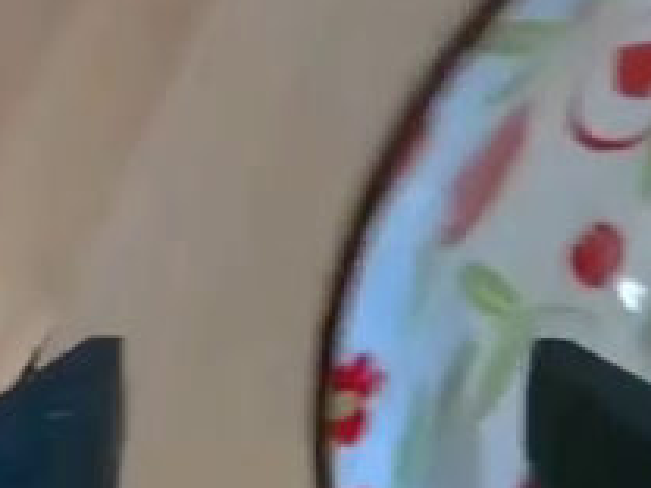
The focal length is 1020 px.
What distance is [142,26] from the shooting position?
178 mm

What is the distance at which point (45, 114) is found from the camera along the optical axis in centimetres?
18.7

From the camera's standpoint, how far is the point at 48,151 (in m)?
0.189

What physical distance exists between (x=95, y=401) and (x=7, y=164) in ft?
0.375

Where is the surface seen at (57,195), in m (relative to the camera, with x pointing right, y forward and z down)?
(-0.052, 0.192, -0.009)

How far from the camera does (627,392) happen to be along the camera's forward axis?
0.092 m

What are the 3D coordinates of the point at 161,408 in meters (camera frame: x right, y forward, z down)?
(-0.034, 0.207, 0.034)

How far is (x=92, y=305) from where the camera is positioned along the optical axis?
19.9 centimetres

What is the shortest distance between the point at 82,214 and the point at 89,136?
0.052ft

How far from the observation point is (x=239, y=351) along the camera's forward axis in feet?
0.659

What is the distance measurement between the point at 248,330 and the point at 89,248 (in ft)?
0.115

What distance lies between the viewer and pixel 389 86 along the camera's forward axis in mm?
178

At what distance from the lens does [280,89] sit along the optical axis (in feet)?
0.590

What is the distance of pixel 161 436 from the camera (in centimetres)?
21.0

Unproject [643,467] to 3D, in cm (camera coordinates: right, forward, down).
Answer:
(2.4, 8.2, 1.7)
